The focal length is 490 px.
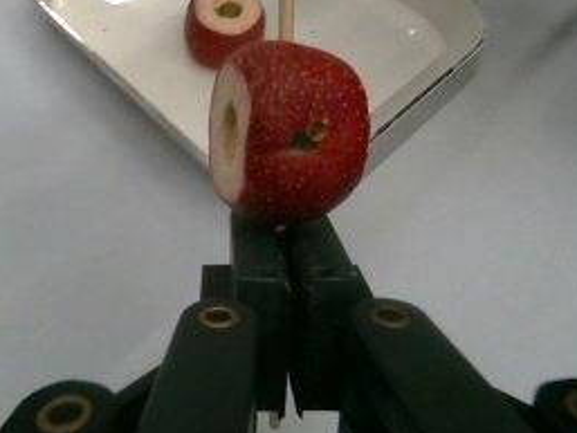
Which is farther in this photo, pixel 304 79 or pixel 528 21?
pixel 528 21

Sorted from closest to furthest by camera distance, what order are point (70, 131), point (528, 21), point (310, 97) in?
point (310, 97), point (70, 131), point (528, 21)

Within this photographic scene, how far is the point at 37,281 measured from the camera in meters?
0.136

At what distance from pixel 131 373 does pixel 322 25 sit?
6.39 inches

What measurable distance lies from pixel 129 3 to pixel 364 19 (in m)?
0.104

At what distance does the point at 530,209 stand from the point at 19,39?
0.206m

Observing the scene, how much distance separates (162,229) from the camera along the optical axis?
0.154 metres

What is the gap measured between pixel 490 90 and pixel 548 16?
7.2 cm

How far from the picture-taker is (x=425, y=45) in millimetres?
225

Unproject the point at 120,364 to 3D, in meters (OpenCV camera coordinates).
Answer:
(-0.047, 0.042, 0.132)

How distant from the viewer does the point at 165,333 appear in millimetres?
139

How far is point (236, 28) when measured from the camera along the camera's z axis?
0.571 feet

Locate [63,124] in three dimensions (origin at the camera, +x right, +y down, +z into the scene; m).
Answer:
(-0.080, -0.033, 0.163)

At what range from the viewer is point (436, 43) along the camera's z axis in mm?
227

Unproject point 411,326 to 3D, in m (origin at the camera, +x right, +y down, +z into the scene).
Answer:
(0.017, 0.015, 0.071)

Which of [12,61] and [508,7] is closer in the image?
[12,61]

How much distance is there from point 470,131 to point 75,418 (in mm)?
191

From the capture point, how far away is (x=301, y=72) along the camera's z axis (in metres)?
0.082

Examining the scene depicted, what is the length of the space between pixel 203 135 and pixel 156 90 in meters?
0.026

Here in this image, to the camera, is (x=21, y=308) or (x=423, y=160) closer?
(x=21, y=308)

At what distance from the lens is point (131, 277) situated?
144 mm

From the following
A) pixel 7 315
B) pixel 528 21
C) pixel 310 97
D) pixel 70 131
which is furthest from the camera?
pixel 528 21

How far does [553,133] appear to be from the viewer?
218mm
